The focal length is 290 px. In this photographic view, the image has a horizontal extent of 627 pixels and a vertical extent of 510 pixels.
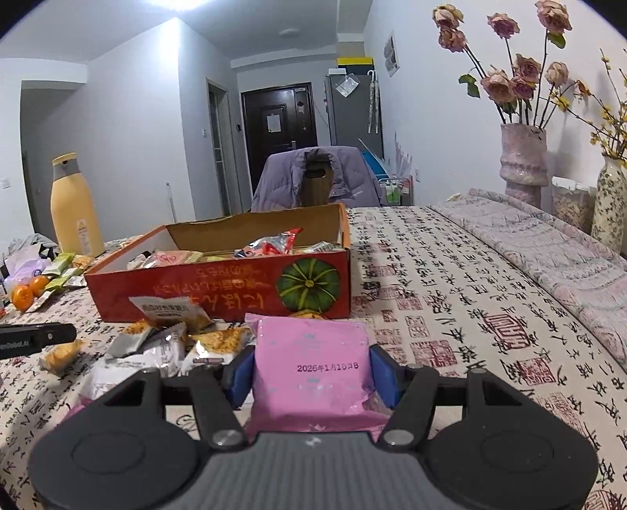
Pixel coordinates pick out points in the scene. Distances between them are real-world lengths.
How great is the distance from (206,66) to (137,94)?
1.06m

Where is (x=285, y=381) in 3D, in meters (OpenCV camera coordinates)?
(-0.012, 0.041, 0.116)

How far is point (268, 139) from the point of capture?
170.88 inches

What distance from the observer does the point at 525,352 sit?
197 mm

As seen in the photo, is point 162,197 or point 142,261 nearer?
point 142,261

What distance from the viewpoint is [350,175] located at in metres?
1.21

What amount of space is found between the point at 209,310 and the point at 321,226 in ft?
0.81

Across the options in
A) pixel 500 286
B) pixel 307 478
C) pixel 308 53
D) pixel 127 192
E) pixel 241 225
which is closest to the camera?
pixel 307 478

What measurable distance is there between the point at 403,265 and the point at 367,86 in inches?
117.71

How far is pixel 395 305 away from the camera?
0.30 m

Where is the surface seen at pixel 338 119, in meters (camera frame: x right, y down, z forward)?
(0.256, -1.726, 2.733)

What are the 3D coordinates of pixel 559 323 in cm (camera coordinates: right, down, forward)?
(25.2, 4.0, 21.9)

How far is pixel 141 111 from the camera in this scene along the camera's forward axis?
7.285ft

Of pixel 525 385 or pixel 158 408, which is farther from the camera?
pixel 525 385

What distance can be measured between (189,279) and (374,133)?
3050 mm

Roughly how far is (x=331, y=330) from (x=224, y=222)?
396mm

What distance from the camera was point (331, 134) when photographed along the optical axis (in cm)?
284.8

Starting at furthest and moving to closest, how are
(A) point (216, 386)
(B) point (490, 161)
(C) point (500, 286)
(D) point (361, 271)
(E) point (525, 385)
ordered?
(B) point (490, 161), (D) point (361, 271), (C) point (500, 286), (E) point (525, 385), (A) point (216, 386)

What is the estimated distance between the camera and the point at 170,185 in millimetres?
2584

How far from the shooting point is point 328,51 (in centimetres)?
347.0

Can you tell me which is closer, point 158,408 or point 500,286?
point 158,408

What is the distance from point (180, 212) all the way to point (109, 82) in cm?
185.6

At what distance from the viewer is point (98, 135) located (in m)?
2.28
